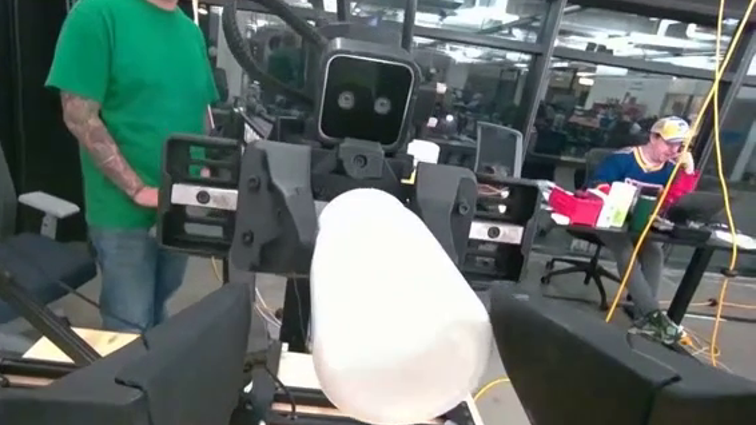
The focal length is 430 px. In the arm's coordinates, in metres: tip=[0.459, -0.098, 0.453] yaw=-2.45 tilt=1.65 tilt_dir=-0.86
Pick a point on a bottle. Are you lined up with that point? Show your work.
Bottle: pixel (401, 329)
Spot straight below the gripper: (378, 296)
Error right in the picture ≈ 0.002 m
Error up in the picture ≈ -0.019 m
Picture right, in the arm's axes = (cos(yaw), sin(yaw)) = (cos(-2.45), sin(-2.45)) = (-0.770, -0.638)
Picture up, in the arm's axes = (-sin(yaw), cos(yaw)) = (0.638, -0.770)
Move = error right × picture right + error up × picture up = 0.002 × (-0.770, -0.638) + (-0.019) × (0.638, -0.770) = (-0.014, 0.013) m
New position = tip + move = (0.459, -0.098) + (-0.014, 0.013) = (0.445, -0.085) m
Distance to move = √((-0.014)² + 0.013²) = 0.019 m
Lined up (within 0.02 m)? 0.019 < 0.02, so yes
